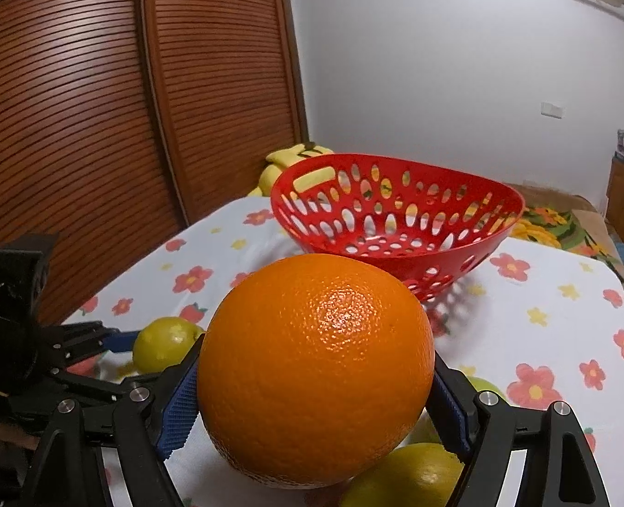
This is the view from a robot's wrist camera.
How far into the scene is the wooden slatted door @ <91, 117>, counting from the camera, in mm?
Roughly 529 mm

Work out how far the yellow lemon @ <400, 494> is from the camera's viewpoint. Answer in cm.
Roughly 8 cm

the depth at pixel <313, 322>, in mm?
Roughly 67 mm

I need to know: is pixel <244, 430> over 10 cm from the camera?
Nope

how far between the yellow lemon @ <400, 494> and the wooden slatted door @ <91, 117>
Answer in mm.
Roughly 912 mm

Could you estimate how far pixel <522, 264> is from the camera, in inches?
Roughly 11 in

